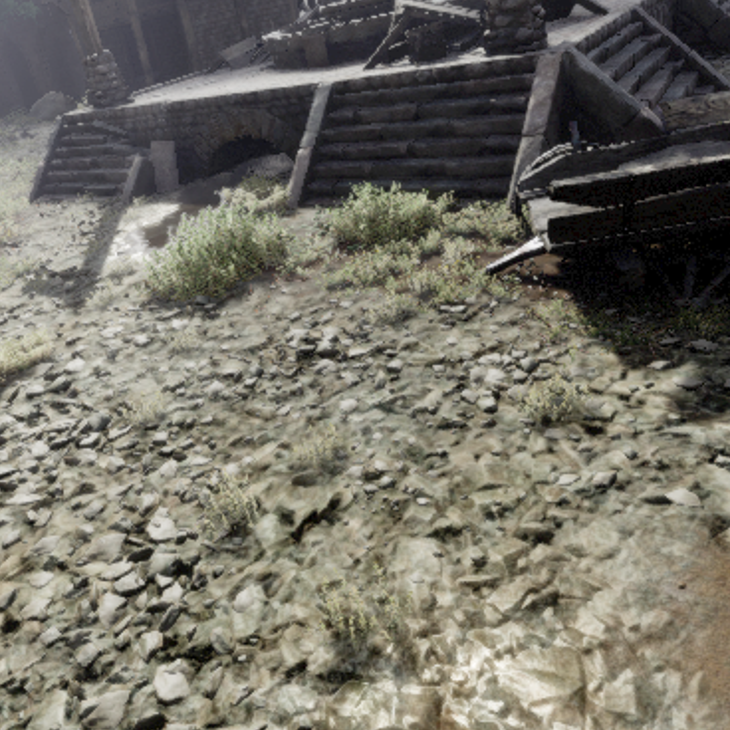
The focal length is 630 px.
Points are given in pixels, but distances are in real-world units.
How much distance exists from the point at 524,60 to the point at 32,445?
7.76 metres

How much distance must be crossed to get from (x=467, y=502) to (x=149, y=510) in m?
2.18

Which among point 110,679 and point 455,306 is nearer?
point 110,679

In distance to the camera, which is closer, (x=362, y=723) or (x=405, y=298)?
(x=362, y=723)

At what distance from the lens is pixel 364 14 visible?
46.1 ft

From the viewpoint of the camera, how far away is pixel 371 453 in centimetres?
464

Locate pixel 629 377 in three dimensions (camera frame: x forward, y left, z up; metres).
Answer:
(4.98, -1.91, -0.07)

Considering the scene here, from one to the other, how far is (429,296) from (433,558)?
312cm

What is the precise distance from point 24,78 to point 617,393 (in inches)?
1785

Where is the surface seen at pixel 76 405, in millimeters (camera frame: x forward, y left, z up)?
(5784, 2747, -376)

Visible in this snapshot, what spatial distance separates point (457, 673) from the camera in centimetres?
324

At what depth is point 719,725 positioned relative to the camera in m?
2.95

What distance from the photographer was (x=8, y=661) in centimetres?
357

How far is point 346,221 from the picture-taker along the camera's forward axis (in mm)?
8507

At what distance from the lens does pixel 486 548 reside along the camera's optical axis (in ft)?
12.6

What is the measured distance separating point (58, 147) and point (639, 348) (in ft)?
46.2

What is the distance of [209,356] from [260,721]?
369 centimetres

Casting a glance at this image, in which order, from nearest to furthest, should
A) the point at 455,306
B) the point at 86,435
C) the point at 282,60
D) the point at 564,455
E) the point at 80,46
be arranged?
1. the point at 564,455
2. the point at 86,435
3. the point at 455,306
4. the point at 282,60
5. the point at 80,46

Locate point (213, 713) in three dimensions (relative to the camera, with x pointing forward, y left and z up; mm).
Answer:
(3198, 760, -1683)

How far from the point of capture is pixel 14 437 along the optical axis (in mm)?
5469

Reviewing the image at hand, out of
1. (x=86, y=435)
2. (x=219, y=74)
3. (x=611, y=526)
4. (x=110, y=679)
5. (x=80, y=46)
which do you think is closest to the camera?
(x=110, y=679)

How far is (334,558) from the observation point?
12.8 ft
